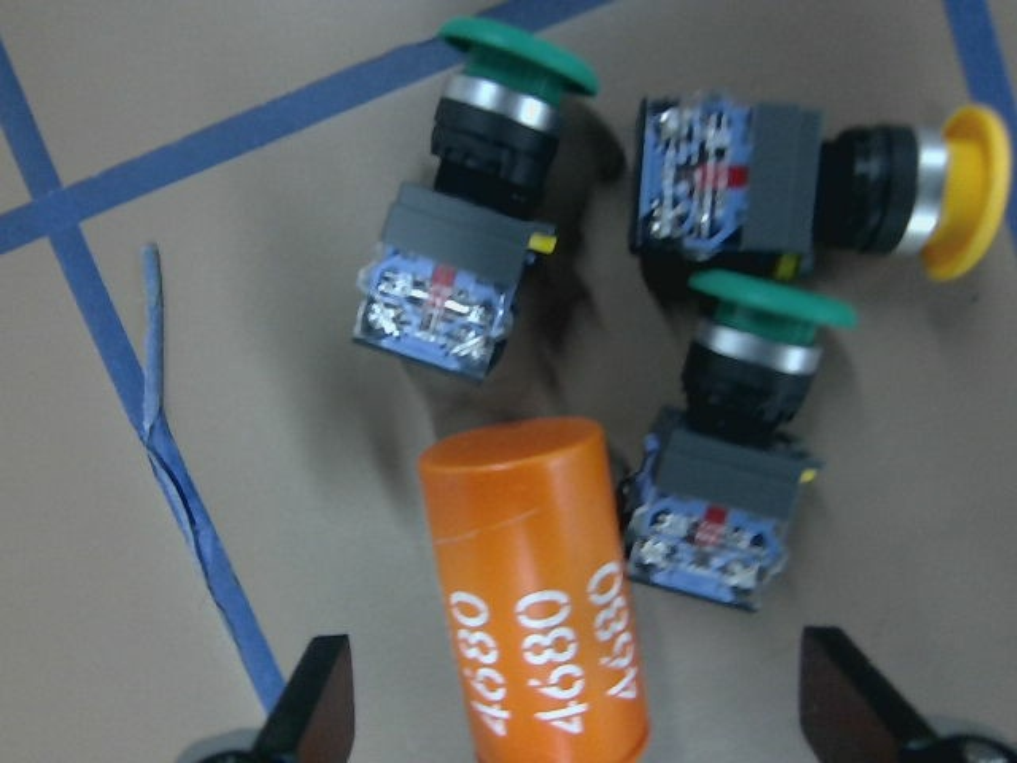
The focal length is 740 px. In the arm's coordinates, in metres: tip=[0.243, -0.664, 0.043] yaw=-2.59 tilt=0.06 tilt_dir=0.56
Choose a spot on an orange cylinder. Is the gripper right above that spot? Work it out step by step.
Orange cylinder: pixel (517, 493)
Spot straight below the gripper: (569, 644)
Offset right in the picture ≈ -0.011 m
Offset up in the picture ≈ 0.034 m
Picture right, in the arm's axes = (cos(yaw), sin(yaw)) = (cos(-2.59), sin(-2.59)) = (-0.852, -0.524)
Picture up, in the arm's axes = (-sin(yaw), cos(yaw)) = (0.524, -0.852)
Move = offset right × picture right + offset up × picture up = -0.011 × (-0.852, -0.524) + 0.034 × (0.524, -0.852) = (0.027, -0.023) m
Target = tip + move = (0.243, -0.664) + (0.027, -0.023) = (0.270, -0.687) m
Length of the move = √(0.027² + (-0.023)²) = 0.035 m
Lined up (within 0.02 m)? 0.035 ≥ 0.02, so no
